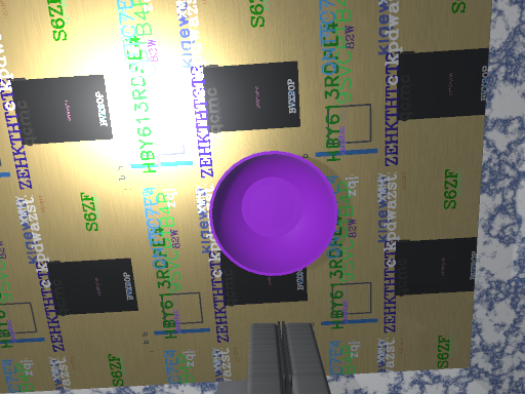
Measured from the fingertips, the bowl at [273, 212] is 215 mm away.
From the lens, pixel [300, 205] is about 355 mm away.
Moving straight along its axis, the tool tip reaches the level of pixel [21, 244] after 223 mm.
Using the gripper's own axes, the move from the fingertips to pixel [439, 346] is 210 mm right, 162 mm down and 213 mm forward.
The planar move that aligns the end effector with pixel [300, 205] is 37 mm right and 14 mm up.
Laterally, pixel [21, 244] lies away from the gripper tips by 281 mm left.
